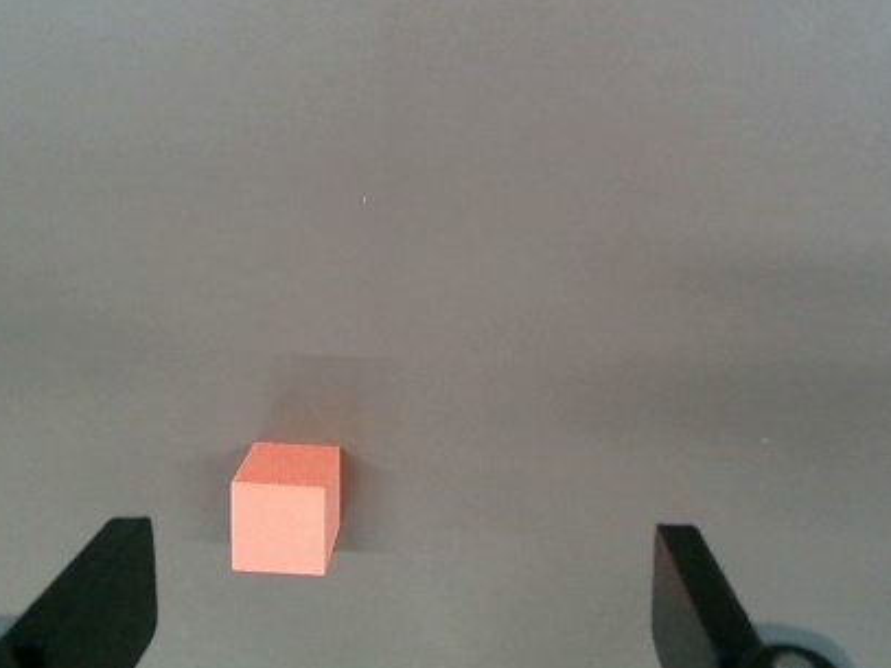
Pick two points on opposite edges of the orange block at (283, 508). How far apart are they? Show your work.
Actual size: about 8.4 cm
Edge pixels: (281, 571), (287, 442)
Size in the image = sqrt((287 - 281)^2 + (571 - 442)^2) = 129 px
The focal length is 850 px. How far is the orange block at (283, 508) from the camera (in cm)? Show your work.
Depth = focal length * actual size / size in the image = 850 * 8.4 / 129 = 55.3 cm
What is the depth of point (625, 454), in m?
0.585
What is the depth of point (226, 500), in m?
0.596
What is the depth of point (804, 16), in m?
0.522
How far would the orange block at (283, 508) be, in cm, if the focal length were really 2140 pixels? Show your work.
Depth = focal length * actual size / size in the image = 2140 * 8.4 / 129 = 139.3 cm
